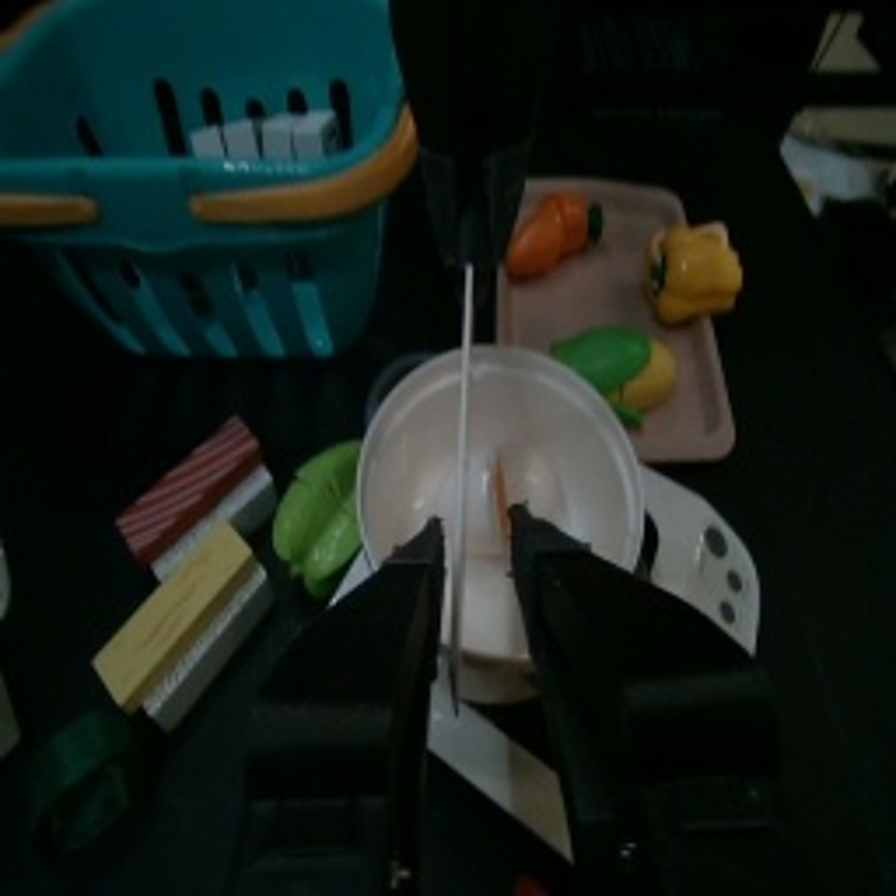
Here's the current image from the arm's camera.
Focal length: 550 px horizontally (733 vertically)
Query: I'm about to grab the yellow pepper at (691,271). How wide is it? A rough figure will do. Write numbers in words.
Result: six centimetres
Query: Next, the distance between the yellow pepper at (691,271) and the pink tray at (603,285). A rough figure will do. Write numbers in words.
Result: seven centimetres
Query: Taking depth into account, what's the distance between the white bowl at (561,449) and the orange vegetable at (561,225)? A rough figure will do. Write numbers in words.
Result: nineteen centimetres
